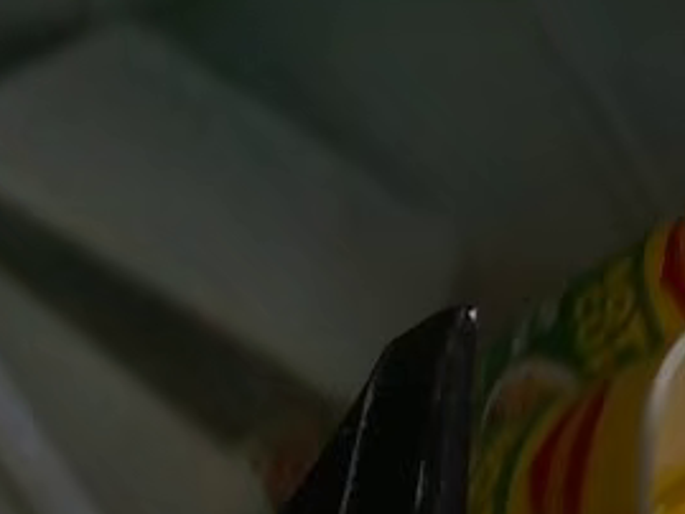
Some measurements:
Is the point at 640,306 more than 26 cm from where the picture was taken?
no
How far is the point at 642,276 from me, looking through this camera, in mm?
193 mm
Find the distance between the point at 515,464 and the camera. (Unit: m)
0.165 m
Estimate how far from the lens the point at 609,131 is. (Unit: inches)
14.3 in
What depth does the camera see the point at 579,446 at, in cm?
15.3 cm
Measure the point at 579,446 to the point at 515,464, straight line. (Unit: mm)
15 mm
